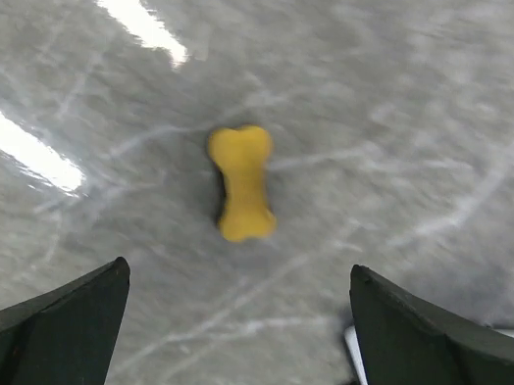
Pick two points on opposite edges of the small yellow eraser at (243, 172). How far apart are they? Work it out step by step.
Actual size ≈ 7.1 cm
Edges: (238, 129), (252, 237)
Size in pixels = sqrt((252 - 238)^2 + (237 - 129)^2) = 109 px
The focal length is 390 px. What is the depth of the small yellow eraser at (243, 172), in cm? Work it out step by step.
Distance from the camera = focal length * actual size / size in pixels = 390 * 7.1 / 109 = 25.4 cm
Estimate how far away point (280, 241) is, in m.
0.288
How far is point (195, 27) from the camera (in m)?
0.221
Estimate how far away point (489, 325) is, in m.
0.386
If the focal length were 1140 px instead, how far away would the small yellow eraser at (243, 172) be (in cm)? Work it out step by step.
Distance from the camera = focal length * actual size / size in pixels = 1140 * 7.1 / 109 = 74.3 cm
